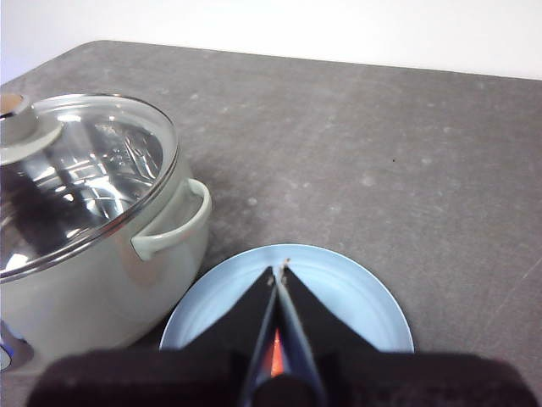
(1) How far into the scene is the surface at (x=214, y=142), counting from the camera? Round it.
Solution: approximately 0.57 m
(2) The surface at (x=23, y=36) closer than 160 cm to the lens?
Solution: yes
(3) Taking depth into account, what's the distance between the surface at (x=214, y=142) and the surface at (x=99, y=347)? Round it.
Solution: approximately 0.34 m
